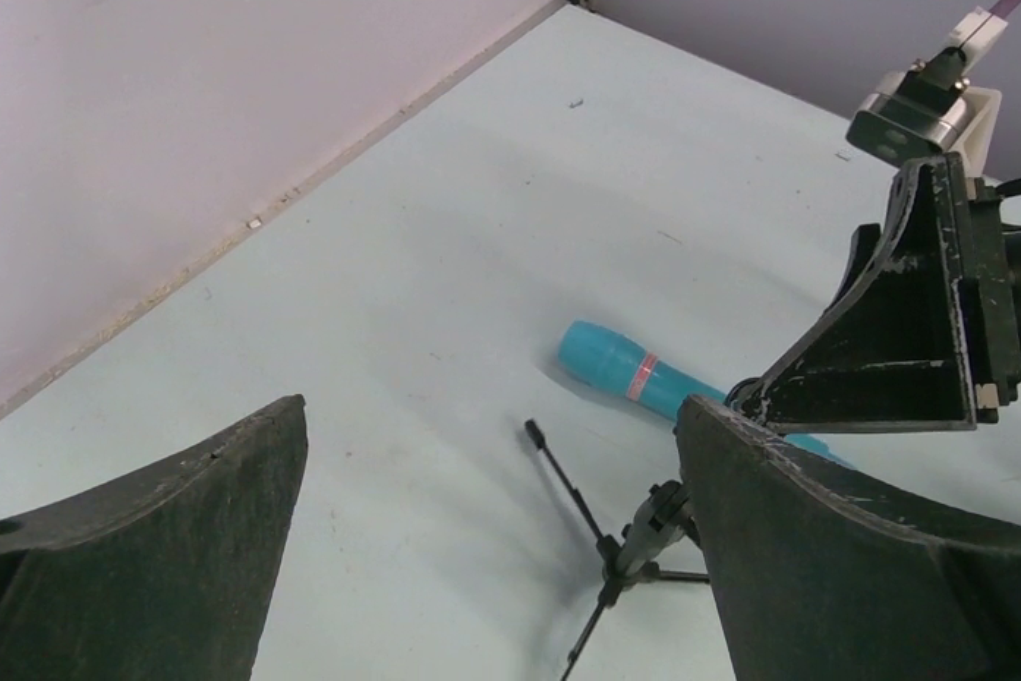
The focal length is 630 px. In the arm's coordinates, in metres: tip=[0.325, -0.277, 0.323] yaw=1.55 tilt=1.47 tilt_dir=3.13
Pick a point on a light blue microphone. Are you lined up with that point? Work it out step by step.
Light blue microphone: at (604, 358)
Going straight down, the gripper lands at: (537, 630)
Error right in the image ~ 0.057 m
Error up in the image ~ 0.178 m
Image right, in the arm's axes = (cos(yaw), sin(yaw)) = (cos(1.55), sin(1.55)) = (0.021, 1.000)
Image up, in the arm's axes = (-sin(yaw), cos(yaw)) = (-1.000, 0.021)
Move = error right * image right + error up * image up = 0.057 * (0.021, 1.000) + 0.178 * (-1.000, 0.021) = (-0.177, 0.061) m
Goal = tip + move = (0.325, -0.277) + (-0.177, 0.061) = (0.148, -0.216) m
Length of the move = sqrt((-0.177)**2 + 0.061**2) = 0.187 m
Lined up (within 0.02 m)? 0.187 >= 0.02, so no
